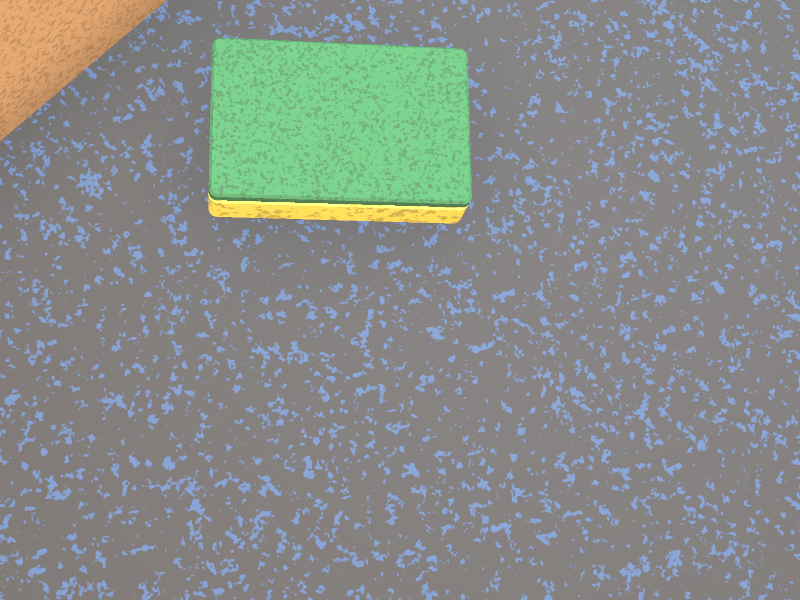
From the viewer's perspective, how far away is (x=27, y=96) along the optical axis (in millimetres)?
522

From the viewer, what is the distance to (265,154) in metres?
0.518

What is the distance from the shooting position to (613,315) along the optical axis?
0.548 meters

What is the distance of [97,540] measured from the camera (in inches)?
19.66

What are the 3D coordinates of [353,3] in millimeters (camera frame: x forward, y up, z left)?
(568, 121, 19)

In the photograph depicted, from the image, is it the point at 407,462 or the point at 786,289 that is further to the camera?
the point at 786,289

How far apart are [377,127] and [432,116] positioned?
0.072ft

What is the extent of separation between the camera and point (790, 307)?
0.558 metres

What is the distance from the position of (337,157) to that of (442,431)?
4.34 inches

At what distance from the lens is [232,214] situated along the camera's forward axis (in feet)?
1.746

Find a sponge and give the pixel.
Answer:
[339, 131]

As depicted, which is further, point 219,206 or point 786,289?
point 786,289

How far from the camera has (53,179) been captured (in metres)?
0.532

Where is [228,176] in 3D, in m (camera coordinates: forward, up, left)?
(0.514, 0.045, 0.063)

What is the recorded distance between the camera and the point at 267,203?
0.522 metres

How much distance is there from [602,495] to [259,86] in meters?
0.201

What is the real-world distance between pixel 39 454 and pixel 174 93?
0.149 meters

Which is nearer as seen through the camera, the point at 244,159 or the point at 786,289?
the point at 244,159
